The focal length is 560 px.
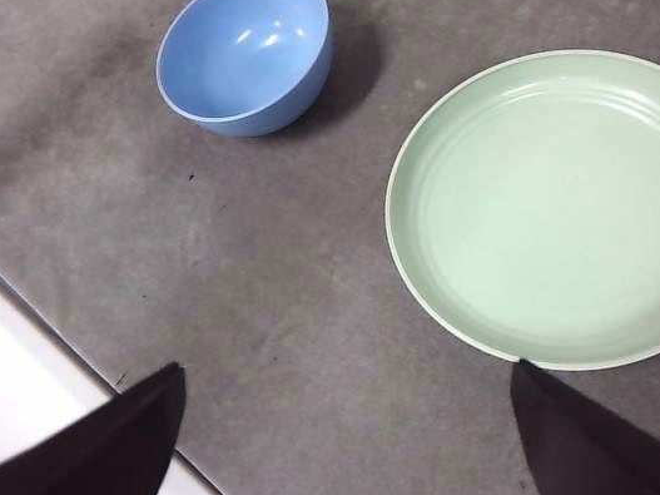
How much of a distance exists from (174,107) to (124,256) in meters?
0.12

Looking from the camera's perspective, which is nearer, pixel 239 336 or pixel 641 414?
pixel 641 414

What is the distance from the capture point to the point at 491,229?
0.35 meters

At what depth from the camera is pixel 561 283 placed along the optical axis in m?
0.32

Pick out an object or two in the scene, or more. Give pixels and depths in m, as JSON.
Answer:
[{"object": "green plate", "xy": [569, 208], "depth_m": 0.336}, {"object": "blue bowl", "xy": [243, 53], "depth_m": 0.467}, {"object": "desk", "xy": [264, 307], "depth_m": 0.382}]

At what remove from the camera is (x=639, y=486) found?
76 millimetres

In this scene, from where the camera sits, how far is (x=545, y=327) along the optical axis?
314 mm

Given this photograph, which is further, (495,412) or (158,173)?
(158,173)

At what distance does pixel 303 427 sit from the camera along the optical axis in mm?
343

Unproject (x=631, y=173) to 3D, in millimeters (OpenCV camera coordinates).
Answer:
(178, -44, 330)

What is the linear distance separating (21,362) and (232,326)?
17.2cm

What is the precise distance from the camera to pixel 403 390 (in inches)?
13.05

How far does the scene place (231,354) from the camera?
37.7cm

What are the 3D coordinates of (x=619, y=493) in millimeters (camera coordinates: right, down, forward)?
(42, 36, 81)

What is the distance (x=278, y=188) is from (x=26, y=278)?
0.721 ft

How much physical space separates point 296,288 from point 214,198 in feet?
0.35

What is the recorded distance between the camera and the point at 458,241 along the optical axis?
35.1cm

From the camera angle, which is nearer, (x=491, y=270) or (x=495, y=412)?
(x=495, y=412)
